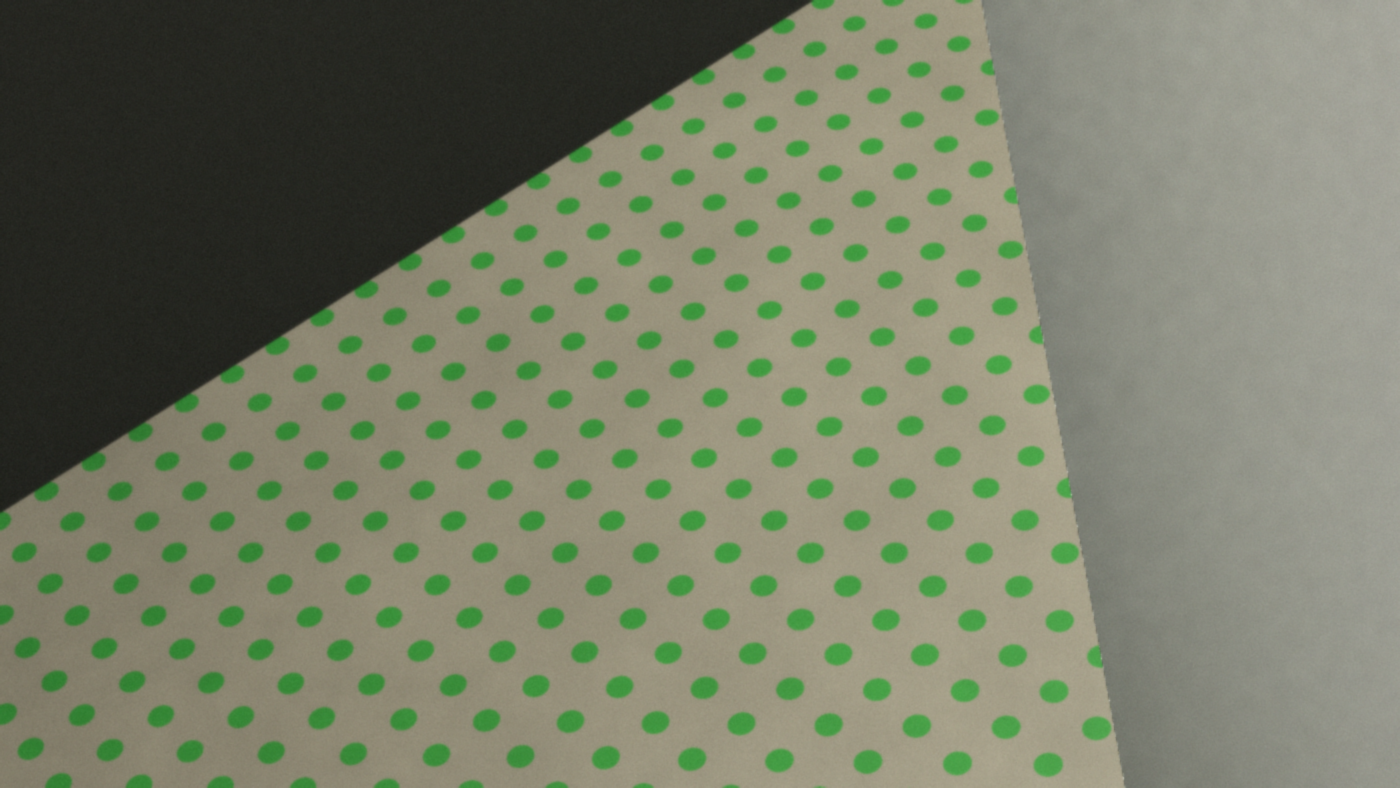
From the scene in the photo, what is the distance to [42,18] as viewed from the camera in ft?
3.11

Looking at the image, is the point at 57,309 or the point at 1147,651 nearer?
the point at 1147,651

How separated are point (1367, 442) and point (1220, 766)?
0.179ft

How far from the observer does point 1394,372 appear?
0.953 feet

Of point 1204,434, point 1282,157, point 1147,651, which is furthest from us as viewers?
point 1147,651

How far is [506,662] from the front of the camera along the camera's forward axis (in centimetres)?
96.2

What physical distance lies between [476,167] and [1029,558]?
10.35 inches

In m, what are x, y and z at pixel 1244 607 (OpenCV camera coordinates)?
(0.055, 0.022, 0.314)

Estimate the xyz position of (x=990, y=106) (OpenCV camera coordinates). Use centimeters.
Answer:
(10.3, -10.2, 109.8)

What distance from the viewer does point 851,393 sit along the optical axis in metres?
1.01

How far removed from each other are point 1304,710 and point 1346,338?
0.174ft

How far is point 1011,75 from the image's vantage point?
11.32 inches

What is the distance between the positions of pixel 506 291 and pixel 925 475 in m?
0.18

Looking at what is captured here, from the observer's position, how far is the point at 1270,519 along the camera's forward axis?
0.30 meters

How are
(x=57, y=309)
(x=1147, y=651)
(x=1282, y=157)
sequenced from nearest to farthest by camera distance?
(x=1282, y=157)
(x=1147, y=651)
(x=57, y=309)

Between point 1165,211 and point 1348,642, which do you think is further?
point 1348,642

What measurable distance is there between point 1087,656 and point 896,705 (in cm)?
5.9

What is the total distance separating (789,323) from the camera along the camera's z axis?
1041mm

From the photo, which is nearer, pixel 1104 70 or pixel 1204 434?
pixel 1104 70

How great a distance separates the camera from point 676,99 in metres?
1.13

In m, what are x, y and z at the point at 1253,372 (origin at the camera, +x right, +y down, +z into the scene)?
(0.052, -0.002, 0.291)

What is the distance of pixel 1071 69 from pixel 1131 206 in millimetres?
15

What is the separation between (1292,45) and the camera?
26.4cm
